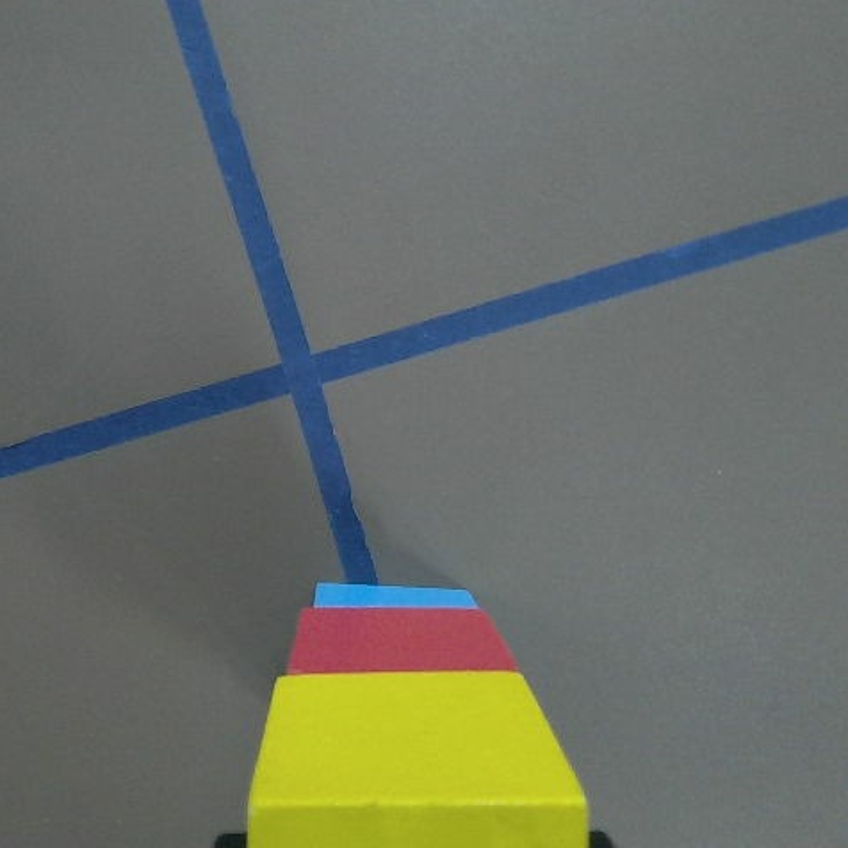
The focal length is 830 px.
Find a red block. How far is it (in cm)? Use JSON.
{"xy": [398, 636], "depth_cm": 19.9}
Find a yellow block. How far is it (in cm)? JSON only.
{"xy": [415, 749], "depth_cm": 14.6}
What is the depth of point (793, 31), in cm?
26.0
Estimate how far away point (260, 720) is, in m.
0.27
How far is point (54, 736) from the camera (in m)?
0.27
